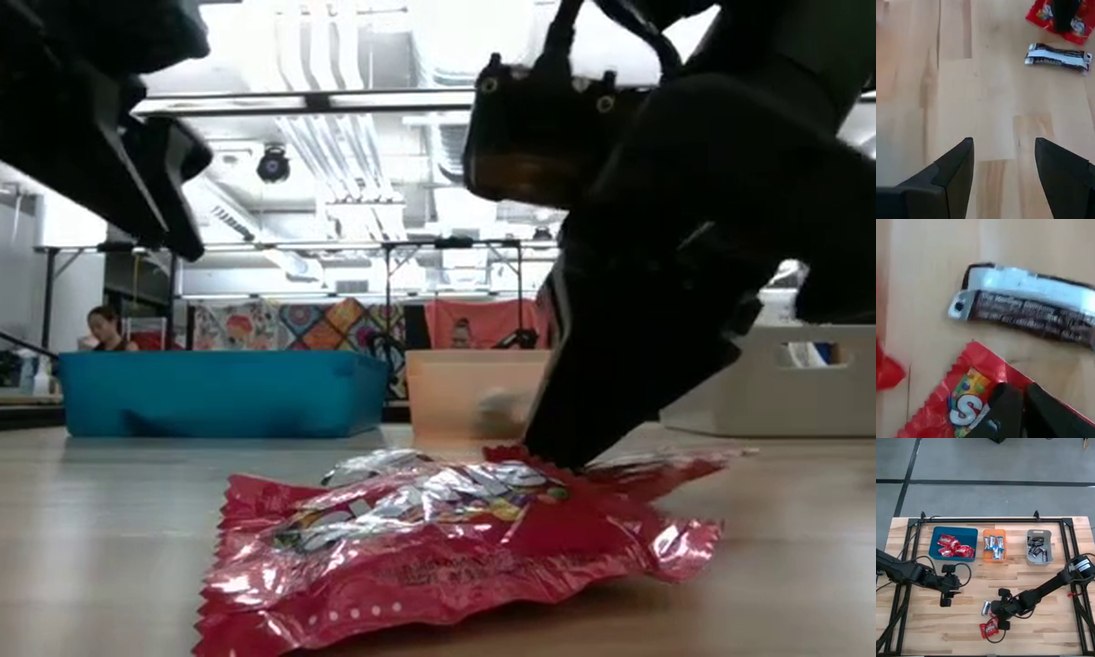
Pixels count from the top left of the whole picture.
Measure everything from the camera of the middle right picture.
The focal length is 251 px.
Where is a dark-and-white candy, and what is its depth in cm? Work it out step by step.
Pixel: (1036, 306)
Opposite edges: (1030, 332), (1044, 275)
Span in the image = sqrt((1044 - 1030)^2 + (332 - 275)^2) = 59 px
True span ≈ 2.6 cm
Distance = focal length * true span / span in the image = 251 * 2.6 / 59 = 11.1 cm
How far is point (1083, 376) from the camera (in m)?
0.112
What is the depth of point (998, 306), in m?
0.109
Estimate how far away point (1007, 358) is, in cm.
11.3
